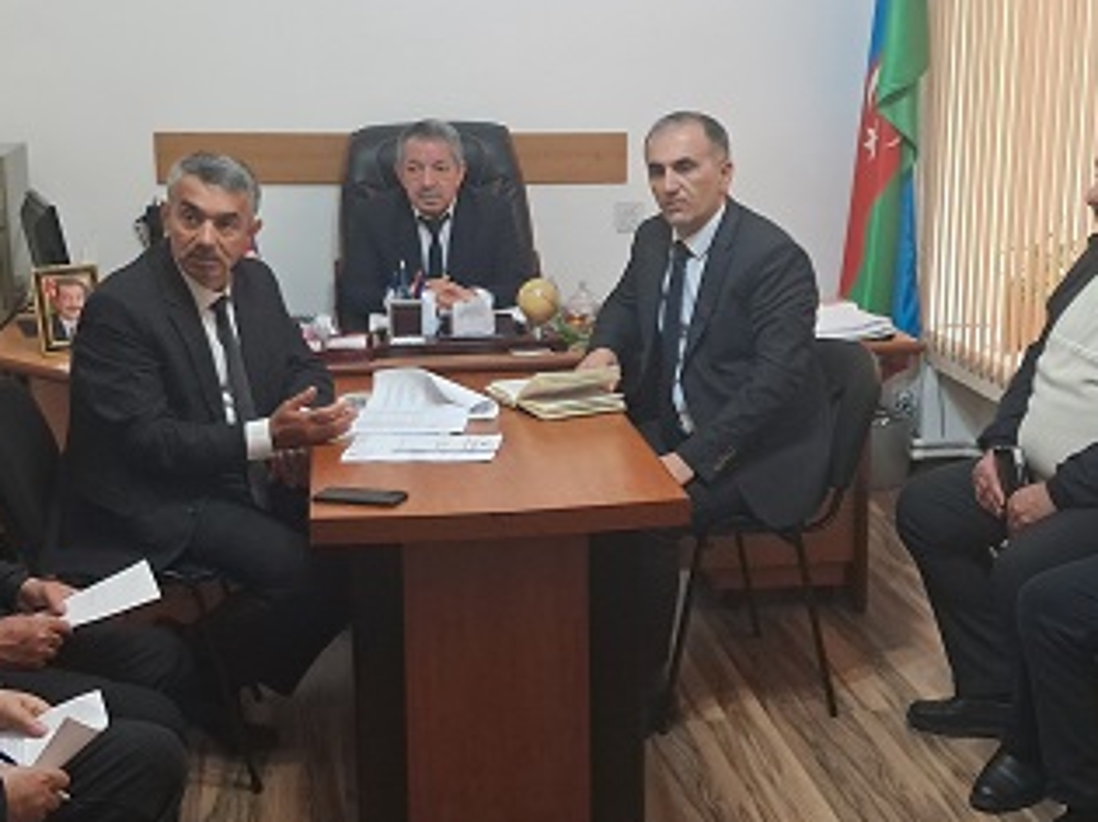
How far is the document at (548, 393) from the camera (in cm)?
370.6
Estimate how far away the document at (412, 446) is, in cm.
340.7
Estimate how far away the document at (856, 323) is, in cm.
442.3
